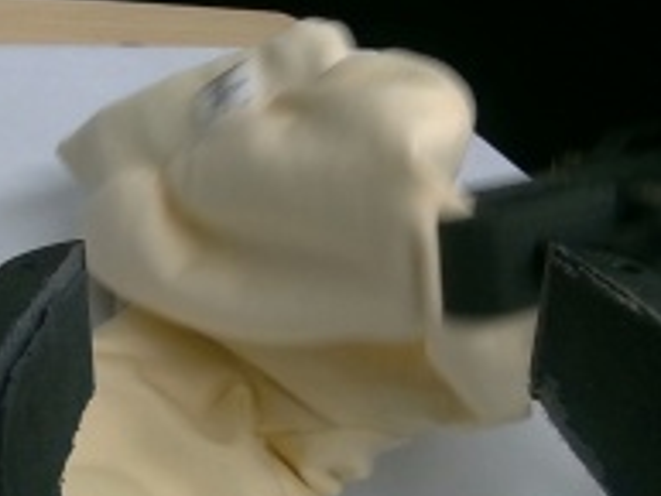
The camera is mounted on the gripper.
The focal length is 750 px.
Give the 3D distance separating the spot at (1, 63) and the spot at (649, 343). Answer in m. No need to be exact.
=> around 0.38 meters
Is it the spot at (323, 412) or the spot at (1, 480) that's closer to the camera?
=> the spot at (1, 480)
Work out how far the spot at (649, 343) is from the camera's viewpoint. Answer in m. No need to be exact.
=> around 0.08 meters
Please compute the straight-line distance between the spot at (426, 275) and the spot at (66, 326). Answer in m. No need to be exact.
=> around 0.10 meters
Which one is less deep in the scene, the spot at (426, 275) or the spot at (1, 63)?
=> the spot at (426, 275)
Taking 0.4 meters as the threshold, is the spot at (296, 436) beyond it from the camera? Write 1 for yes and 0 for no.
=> 0
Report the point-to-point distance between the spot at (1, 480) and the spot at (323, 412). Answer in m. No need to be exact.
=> around 0.18 meters
